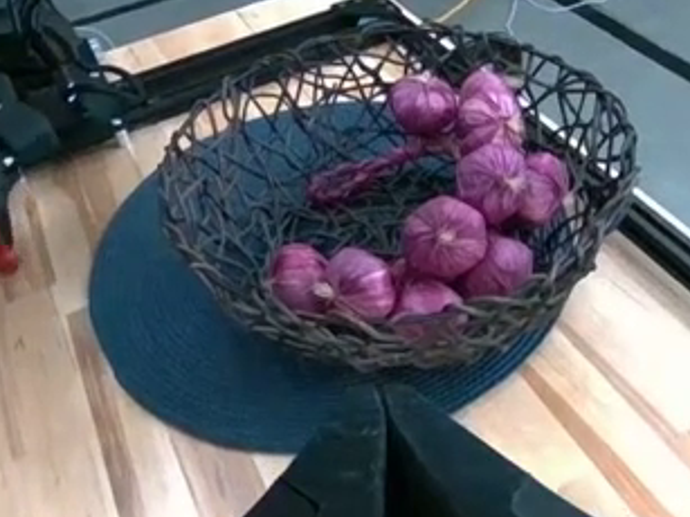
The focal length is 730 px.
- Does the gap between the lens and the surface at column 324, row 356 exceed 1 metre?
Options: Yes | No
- No
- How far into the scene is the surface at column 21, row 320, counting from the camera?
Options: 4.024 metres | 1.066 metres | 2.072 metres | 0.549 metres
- 0.549 metres
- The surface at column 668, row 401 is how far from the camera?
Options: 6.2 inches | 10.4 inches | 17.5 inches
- 17.5 inches
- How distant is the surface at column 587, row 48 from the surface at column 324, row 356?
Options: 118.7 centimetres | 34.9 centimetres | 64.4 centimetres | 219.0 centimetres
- 219.0 centimetres
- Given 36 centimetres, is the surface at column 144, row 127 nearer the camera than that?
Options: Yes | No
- No
